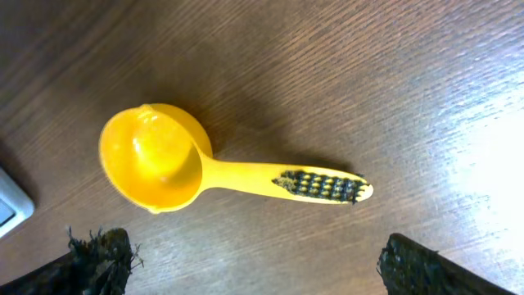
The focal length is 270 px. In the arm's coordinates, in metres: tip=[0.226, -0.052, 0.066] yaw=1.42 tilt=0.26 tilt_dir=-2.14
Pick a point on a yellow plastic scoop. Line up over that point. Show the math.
Yellow plastic scoop: at (162, 168)
Where the gripper would land: (285, 176)
Error right in the picture ≈ -0.082 m
Error up in the picture ≈ -0.006 m (measured parallel to the ground, though from here the point appears above the landing spot)
Picture right, in the arm's axes = (cos(yaw), sin(yaw)) = (cos(1.42), sin(1.42)) = (0.150, 0.989)
Picture up, in the arm's axes = (-sin(yaw), cos(yaw)) = (-0.989, 0.150)
Move = error right * picture right + error up * picture up = -0.082 * (0.150, 0.989) + (-0.006) * (-0.989, 0.150) = (-0.006, -0.082) m
New position = tip + move = (0.226, -0.052) + (-0.006, -0.082) = (0.220, -0.134) m
Distance to move = sqrt((-0.006)^2 + (-0.082)^2) = 0.082 m
Lined up already (within 0.02 m)? 0.082 >= 0.02, so no
